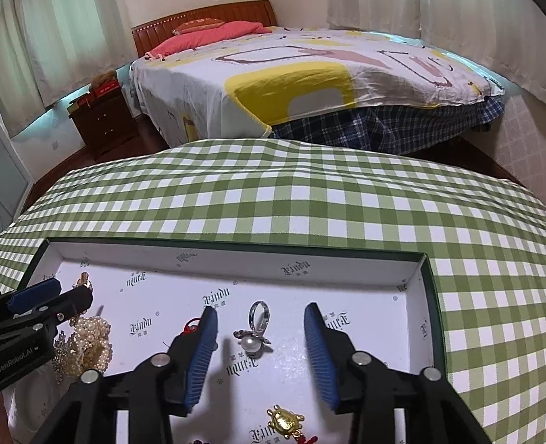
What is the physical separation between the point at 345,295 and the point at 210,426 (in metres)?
0.112

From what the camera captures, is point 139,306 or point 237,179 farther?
point 237,179

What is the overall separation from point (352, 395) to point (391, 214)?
154 millimetres

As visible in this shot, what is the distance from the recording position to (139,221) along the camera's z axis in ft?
0.714

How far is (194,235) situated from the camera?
19.6cm

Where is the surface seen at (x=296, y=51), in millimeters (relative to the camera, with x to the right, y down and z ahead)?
(58, -389, 463)

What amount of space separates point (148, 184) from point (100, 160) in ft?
6.038

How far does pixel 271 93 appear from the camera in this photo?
31.6cm

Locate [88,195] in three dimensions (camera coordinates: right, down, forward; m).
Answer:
(-0.244, -0.044, 0.263)

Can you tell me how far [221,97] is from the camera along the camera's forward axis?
29.7 cm

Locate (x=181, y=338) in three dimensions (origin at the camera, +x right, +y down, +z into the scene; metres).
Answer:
(-0.036, 0.045, 0.084)

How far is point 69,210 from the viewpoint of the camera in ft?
0.825

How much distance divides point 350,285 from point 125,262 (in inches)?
6.66

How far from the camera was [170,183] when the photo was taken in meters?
0.242

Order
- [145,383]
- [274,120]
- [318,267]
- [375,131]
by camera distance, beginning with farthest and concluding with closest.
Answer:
[375,131], [274,120], [318,267], [145,383]

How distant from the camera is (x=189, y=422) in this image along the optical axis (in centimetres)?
9.7

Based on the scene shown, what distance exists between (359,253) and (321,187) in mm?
83

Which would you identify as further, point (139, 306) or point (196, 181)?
point (196, 181)

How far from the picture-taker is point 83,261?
0.610 feet

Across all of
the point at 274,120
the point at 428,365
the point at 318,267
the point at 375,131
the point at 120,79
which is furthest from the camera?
the point at 120,79

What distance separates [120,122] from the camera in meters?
1.557

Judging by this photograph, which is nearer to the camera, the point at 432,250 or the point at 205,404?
the point at 205,404

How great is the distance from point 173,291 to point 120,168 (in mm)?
236
